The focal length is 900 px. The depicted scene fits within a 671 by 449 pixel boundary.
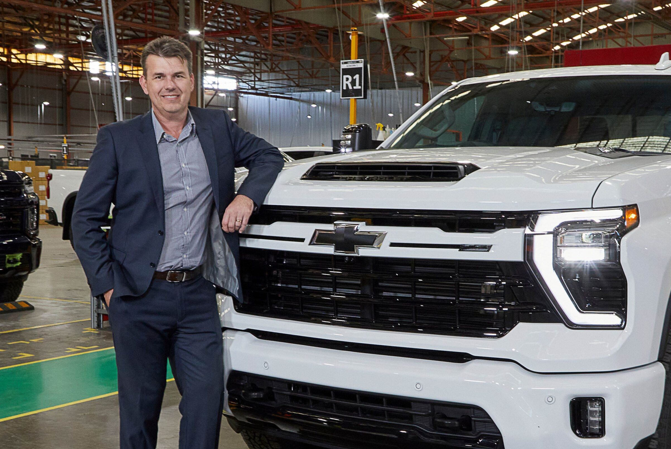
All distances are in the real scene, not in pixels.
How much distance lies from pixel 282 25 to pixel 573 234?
32.3 m

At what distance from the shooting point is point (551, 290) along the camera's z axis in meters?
2.80

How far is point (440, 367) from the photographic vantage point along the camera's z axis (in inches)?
115

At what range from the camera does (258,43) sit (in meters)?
35.5

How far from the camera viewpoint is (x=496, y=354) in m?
2.84

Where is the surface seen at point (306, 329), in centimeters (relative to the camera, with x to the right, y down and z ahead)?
(-10, 38, 327)

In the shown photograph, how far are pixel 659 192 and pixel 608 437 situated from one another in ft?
2.95

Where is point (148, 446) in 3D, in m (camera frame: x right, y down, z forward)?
(-0.71, 0.84, 3.41)

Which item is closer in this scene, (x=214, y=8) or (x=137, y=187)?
(x=137, y=187)

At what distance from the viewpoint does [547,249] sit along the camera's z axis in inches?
111

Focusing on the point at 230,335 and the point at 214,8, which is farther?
the point at 214,8

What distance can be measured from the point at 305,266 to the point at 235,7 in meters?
28.1

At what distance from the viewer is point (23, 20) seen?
112 ft

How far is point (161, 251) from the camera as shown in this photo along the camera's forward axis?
3.27m

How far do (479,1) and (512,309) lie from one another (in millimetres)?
27824

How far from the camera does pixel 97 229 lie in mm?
3274

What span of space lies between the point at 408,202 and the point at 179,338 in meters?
1.04

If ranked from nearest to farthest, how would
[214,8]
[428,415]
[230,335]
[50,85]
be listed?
[428,415] → [230,335] → [214,8] → [50,85]

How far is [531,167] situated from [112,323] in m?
1.64

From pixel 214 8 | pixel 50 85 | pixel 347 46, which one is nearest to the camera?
pixel 214 8

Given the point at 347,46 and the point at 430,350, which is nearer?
the point at 430,350

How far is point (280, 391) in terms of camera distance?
129 inches

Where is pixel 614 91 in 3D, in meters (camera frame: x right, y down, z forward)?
(1.34, -0.64, 4.28)
